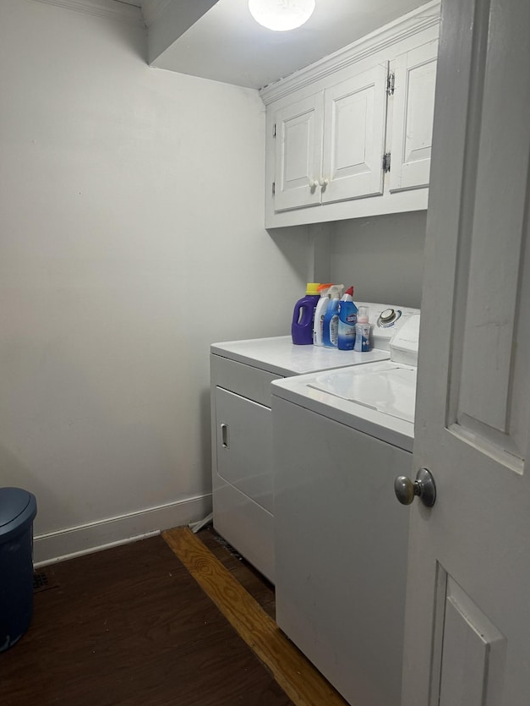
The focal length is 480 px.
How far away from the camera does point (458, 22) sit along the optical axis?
641 mm

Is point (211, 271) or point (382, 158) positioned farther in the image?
point (211, 271)

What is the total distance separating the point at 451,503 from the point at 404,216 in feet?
5.58

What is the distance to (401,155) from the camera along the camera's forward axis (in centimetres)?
169

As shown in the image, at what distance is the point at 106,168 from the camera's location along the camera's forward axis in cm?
204

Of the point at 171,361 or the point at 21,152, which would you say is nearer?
the point at 21,152

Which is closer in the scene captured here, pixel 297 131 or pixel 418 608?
pixel 418 608

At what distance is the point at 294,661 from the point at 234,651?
21 cm

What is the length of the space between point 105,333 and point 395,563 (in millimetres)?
1522

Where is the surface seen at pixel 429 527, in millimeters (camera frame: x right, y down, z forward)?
(260, 275, 765)

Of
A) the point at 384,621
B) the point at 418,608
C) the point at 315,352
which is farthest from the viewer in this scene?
the point at 315,352

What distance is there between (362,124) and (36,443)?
6.03 feet

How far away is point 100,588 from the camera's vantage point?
1968 millimetres

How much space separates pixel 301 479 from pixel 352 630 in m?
0.43

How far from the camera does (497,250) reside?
0.59 meters

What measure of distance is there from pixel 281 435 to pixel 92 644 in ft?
3.25

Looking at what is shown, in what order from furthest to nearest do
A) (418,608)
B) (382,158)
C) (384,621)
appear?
1. (382,158)
2. (384,621)
3. (418,608)

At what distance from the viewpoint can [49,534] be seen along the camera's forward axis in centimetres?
212

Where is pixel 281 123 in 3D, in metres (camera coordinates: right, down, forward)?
(0.08, -1.09, 2.28)

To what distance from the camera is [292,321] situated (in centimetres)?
250

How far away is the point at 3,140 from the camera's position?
184 centimetres

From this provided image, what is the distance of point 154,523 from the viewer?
2.37m

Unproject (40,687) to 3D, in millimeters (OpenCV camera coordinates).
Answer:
(-698, 1044, 1513)
